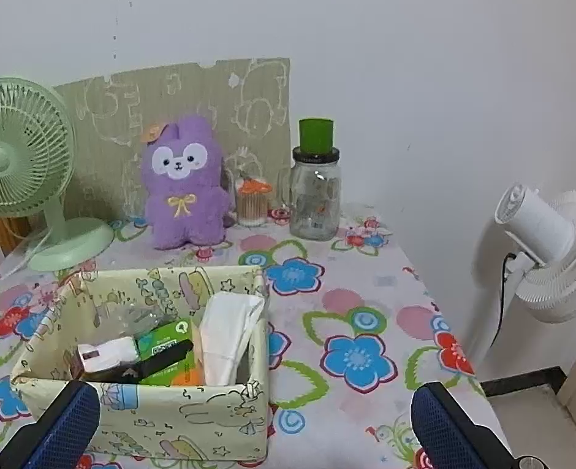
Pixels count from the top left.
1. How far is the purple plush toy at pixel (187,185) from me, looking through this camera, in centimetres? Round it.
57 centimetres
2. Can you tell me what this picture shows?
A table with a flowery cover holds an open box of small items, a purple plush toy, a glass jar with a green top and a pale green fan, with a white fan off to the right.
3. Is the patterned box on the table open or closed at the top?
Open at the top
4. Which is nearer in depth, the flowery worktop at pixel (350,286) or the paper-covered box at pixel (184,418)?
the paper-covered box
5. What's the distance from my viewpoint to the white tissue pack at pixel (230,336), in centimetres? Round it.
27 centimetres
6. What's the distance from my viewpoint to the green fan at pixel (13,164), in centimetres? Round it.
41 centimetres
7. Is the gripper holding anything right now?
No, the gripper doesn't appear to be holding anything.
